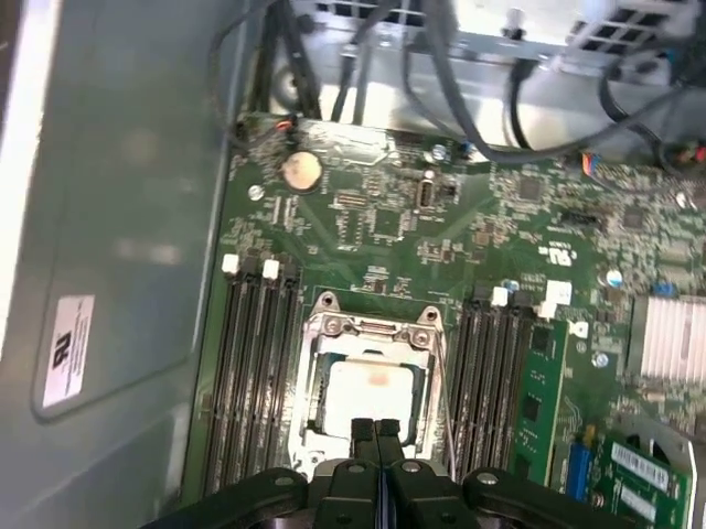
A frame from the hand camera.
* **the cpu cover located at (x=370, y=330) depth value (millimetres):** 227
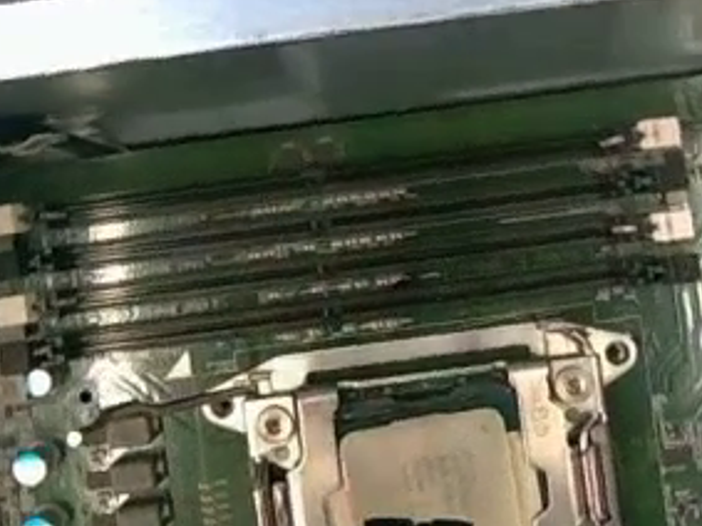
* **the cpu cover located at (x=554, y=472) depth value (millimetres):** 229
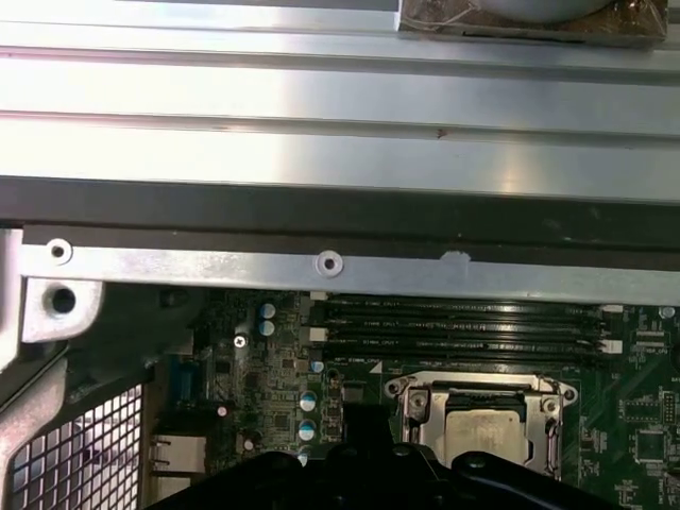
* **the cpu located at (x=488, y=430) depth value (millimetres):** 214
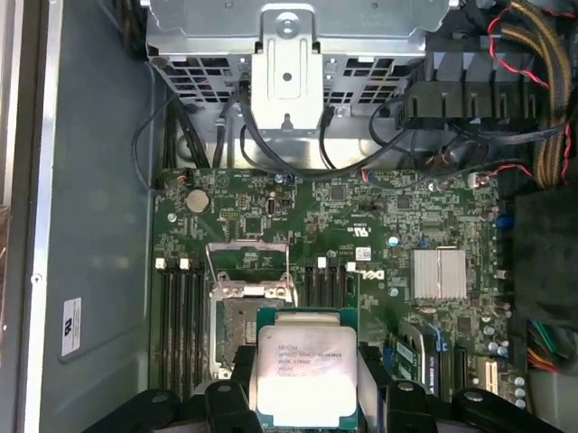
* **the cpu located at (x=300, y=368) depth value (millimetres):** 150
